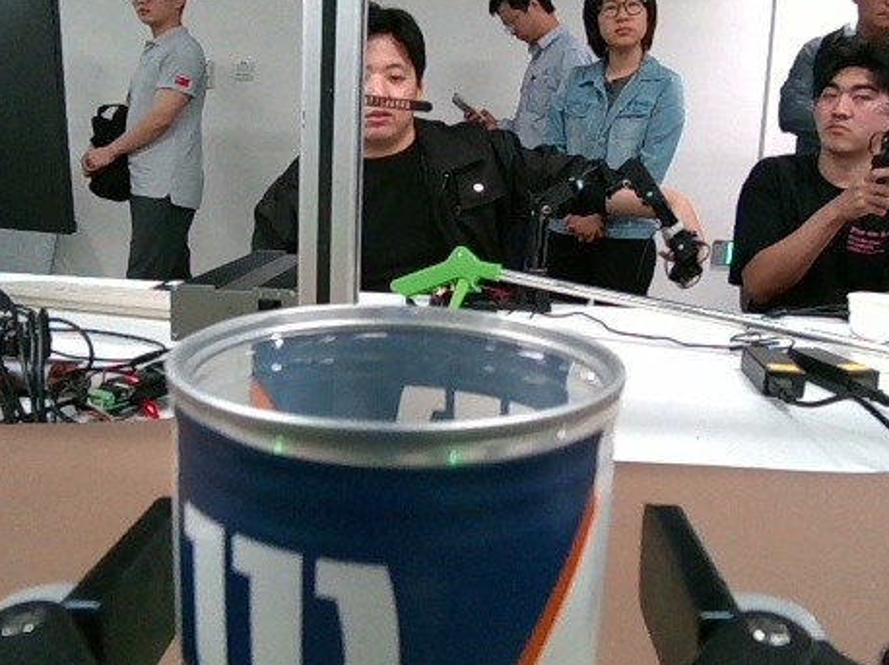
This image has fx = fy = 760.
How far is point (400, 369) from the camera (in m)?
0.157
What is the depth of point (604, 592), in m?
0.419
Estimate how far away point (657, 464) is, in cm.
60.2
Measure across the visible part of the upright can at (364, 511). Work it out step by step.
Real size ≈ 6.5 cm
Endpoints: (175, 511), (608, 511)
Size in pixels = 608 − 175 = 433 px
